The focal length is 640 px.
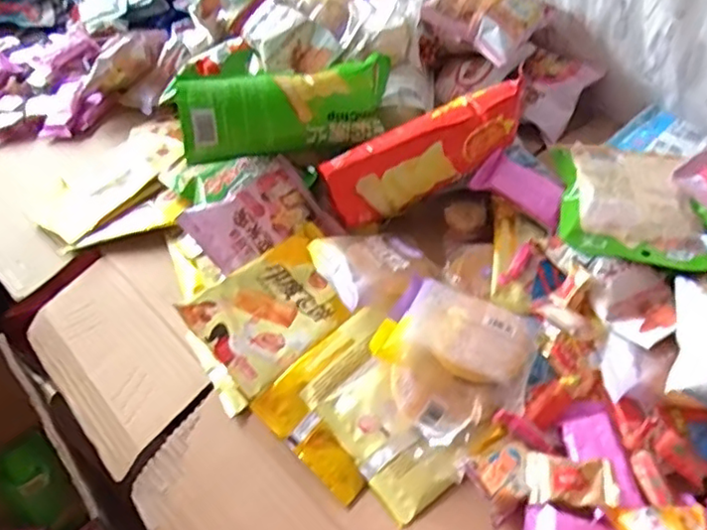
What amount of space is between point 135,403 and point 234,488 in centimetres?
12.7

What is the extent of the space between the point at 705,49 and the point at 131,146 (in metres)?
0.67

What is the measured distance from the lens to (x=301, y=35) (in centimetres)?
65.9

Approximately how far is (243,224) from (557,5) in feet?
1.40

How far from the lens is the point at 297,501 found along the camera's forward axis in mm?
461

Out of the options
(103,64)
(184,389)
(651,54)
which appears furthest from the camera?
(103,64)

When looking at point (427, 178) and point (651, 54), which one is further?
point (651, 54)

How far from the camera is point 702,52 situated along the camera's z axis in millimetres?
608

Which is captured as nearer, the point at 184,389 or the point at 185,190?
the point at 184,389

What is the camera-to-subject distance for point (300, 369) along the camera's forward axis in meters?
0.50

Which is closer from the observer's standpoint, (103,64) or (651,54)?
(651,54)

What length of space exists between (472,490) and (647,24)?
497 millimetres

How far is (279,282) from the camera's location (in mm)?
559

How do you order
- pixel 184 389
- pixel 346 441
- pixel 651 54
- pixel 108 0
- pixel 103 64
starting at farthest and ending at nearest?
pixel 108 0
pixel 103 64
pixel 651 54
pixel 184 389
pixel 346 441

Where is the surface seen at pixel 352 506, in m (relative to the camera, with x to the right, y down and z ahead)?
(-0.001, 0.169, 0.446)

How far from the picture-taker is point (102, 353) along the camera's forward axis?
596 mm

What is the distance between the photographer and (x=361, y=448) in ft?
1.51

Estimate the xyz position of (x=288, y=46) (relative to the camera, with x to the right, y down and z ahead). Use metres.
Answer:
(-0.067, -0.227, 0.662)

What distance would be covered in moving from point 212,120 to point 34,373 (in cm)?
35.3

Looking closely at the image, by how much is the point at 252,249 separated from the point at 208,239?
0.147 feet

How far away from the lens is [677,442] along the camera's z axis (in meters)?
0.43

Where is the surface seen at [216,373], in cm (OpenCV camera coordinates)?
(-11.5, 9.1, 53.8)

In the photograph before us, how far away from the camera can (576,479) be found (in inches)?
16.33
